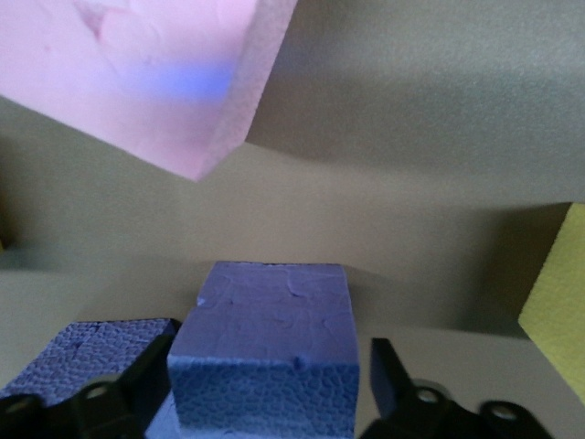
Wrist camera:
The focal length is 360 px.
Seen from the camera, the purple block located at column 270, row 320 lies at a depth of 12.4 centimetres.
Pixel column 472, row 194 lies at a distance from the purple block located at column 270, row 320 of about 9.4 centimetres.
The pink block located at column 138, row 74 is at a depth of 7.6 centimetres.
From where the picture was taken, pixel column 192, row 153 is about 8.2 centimetres away.
From the lens, pixel column 191, row 348 is about 11.1 centimetres away.
